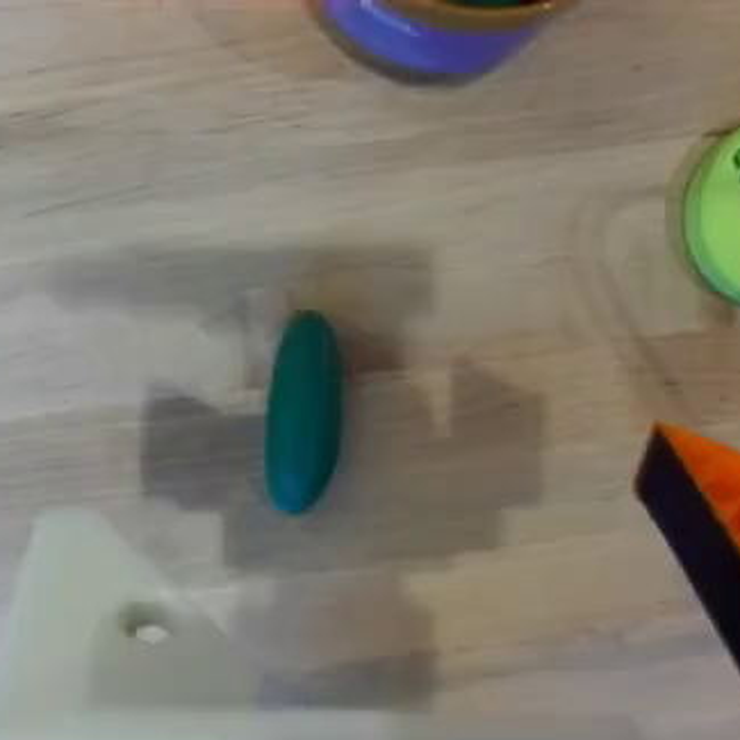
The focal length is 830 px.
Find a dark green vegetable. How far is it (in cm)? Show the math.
Location: (306, 388)
Edges: (305, 313), (305, 508)
Size in pixels = 508 - 313 = 195 px
Actual size ≈ 8.8 cm
Distance from the camera = focal length · actual size / size in pixels = 830 · 8.8 / 195 = 37.5 cm
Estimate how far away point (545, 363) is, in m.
0.40
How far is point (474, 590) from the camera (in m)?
0.40
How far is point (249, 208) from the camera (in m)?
0.39
